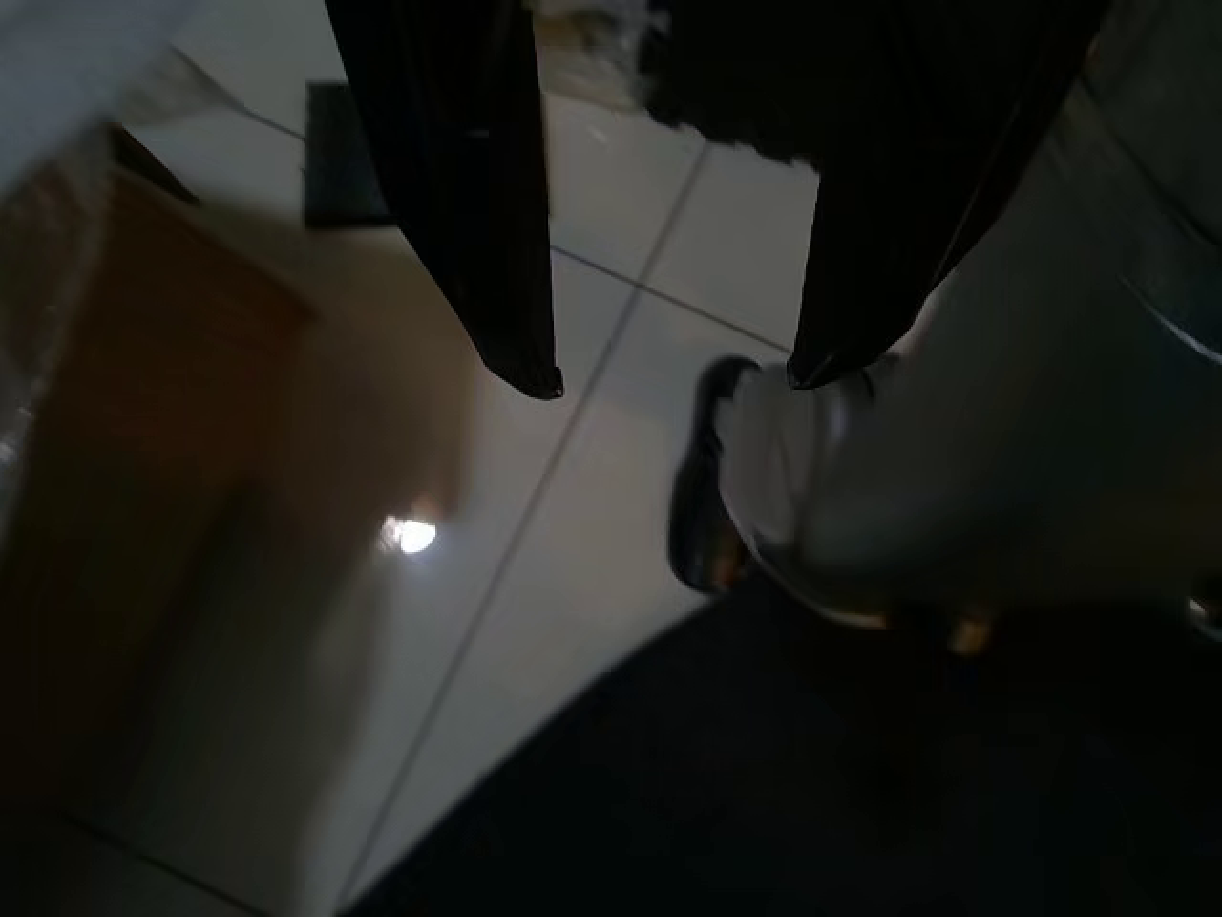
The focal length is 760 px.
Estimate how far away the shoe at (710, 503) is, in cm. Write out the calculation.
True size ~ 18.1 cm
Edges: (705, 593), (719, 362)
Size in the image = sqrt((719 - 705)**2 + (593 - 362)**2) = 231 px
Depth = focal length * true size / size in the image = 760 * 18.1 / 231 = 59.5 cm
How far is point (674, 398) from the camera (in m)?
0.595
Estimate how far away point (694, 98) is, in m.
0.628
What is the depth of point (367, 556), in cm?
56.7
